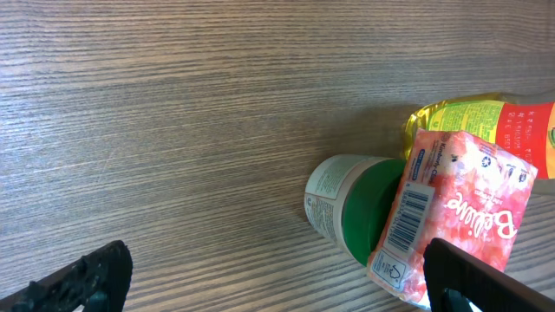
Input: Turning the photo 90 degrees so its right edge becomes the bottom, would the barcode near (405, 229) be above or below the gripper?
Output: below
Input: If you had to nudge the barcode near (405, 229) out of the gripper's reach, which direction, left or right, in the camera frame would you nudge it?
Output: right
